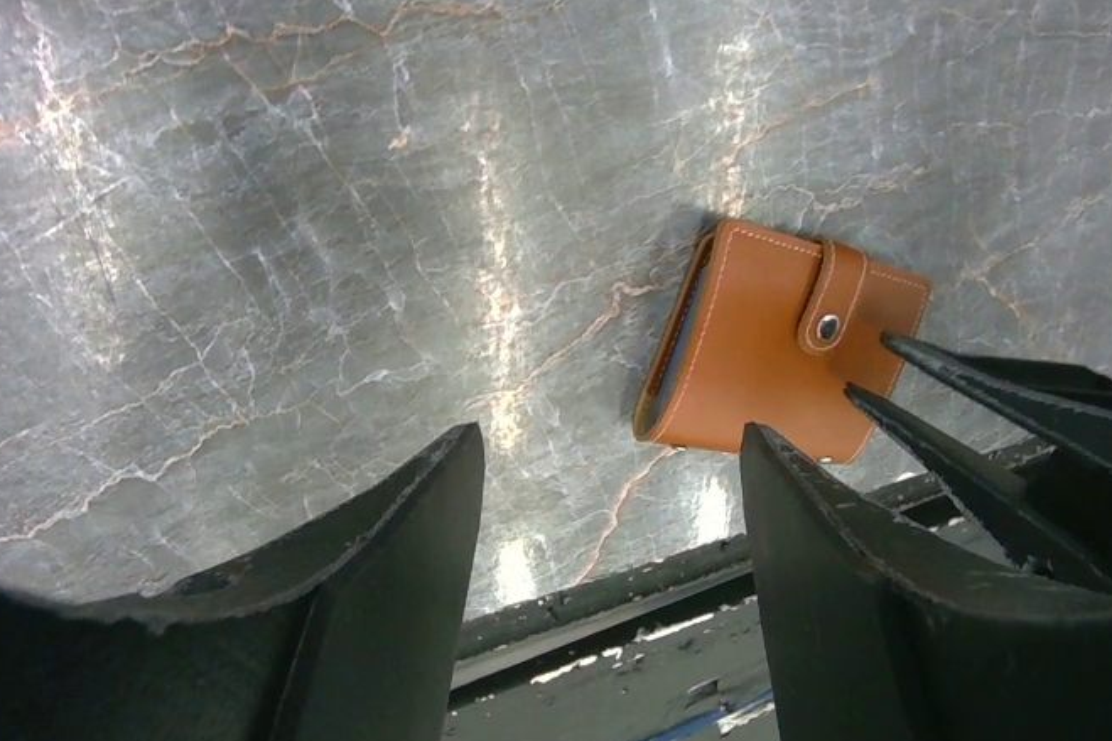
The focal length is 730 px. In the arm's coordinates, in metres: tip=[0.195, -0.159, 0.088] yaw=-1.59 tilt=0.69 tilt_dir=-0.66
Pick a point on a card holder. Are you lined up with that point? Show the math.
Card holder: at (790, 304)
Spot straight below the gripper: (491, 330)
Gap right in the picture ≈ 0.098 m
Gap up in the picture ≈ 0.000 m
Picture right, in the arm's axes = (cos(yaw), sin(yaw)) = (cos(-1.59), sin(-1.59)) = (-0.019, -1.000)
Picture up, in the arm's axes = (-sin(yaw), cos(yaw)) = (1.000, -0.019)
Move = gap right * picture right + gap up * picture up = 0.098 * (-0.019, -1.000) + 0.000 * (1.000, -0.019) = (-0.002, -0.098) m
Goal = tip + move = (0.195, -0.159) + (-0.002, -0.098) = (0.193, -0.257) m
Length of the move = sqrt((-0.002)^2 + (-0.098)^2) = 0.098 m
Lined up (within 0.02 m)? 0.098 >= 0.02, so no
